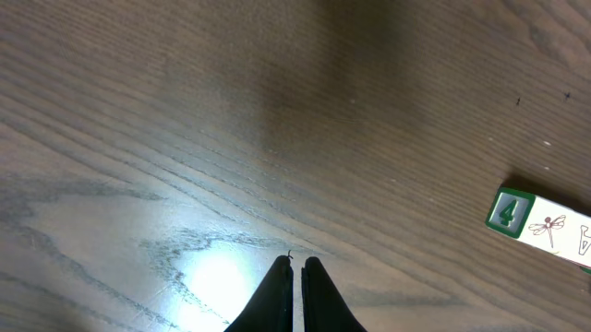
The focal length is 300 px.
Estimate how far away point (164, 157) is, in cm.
17.6
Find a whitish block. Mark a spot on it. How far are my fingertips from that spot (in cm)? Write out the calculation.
Where the fingertips would meet: at (294, 272), depth ≈ 9.5 cm
Whitish block: at (532, 219), depth ≈ 17.9 cm
Forward = object depth − fingertip depth = 17.9 − 9.5 = 8.4 cm
Right of the fingertips ≈ 14.2 cm
Down from the fingertips ≈ -0.2 cm
Total distance = √(forward² + right² + down²) = √(8.4² + 14.2² + (-0.2)²) = 16.5 cm
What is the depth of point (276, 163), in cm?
18.6
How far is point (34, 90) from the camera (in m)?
0.163
